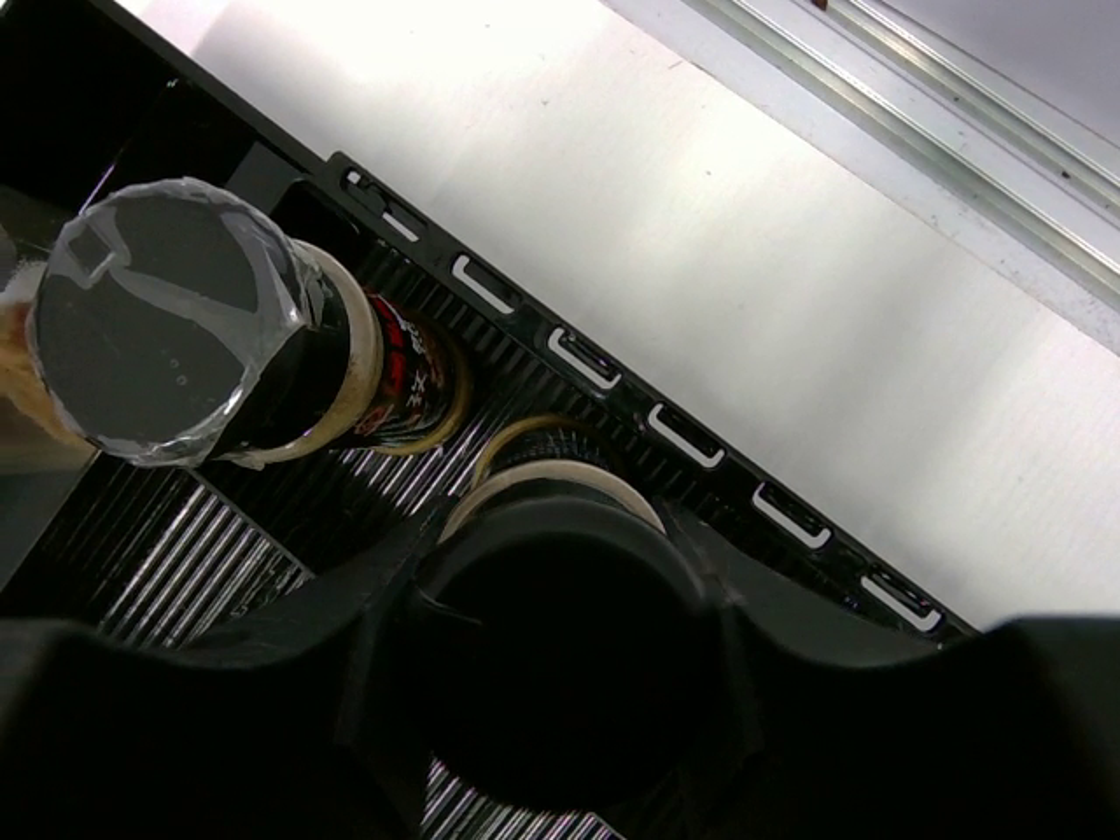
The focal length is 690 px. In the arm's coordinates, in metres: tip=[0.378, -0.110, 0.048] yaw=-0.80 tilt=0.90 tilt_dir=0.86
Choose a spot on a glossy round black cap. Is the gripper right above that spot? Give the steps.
Glossy round black cap: at (557, 637)
Going straight down, the gripper lands at: (553, 513)
Offset right in the image ≈ 0.008 m
Offset up in the image ≈ -0.010 m
Image right, in the arm's axes = (cos(yaw), sin(yaw)) = (cos(-0.80), sin(-0.80)) = (0.697, -0.717)
Image up, in the arm's axes = (-sin(yaw), cos(yaw)) = (0.717, 0.697)
Move = offset right × image right + offset up × image up = 0.008 × (0.697, -0.717) + (-0.010) × (0.717, 0.697) = (-0.002, -0.013) m
Goal = tip + move = (0.378, -0.110) + (-0.002, -0.013) = (0.376, -0.123) m
Length of the move = √((-0.002)² + (-0.013)²) = 0.013 m
Lined up (within 0.02 m)? 0.013 < 0.02, so yes
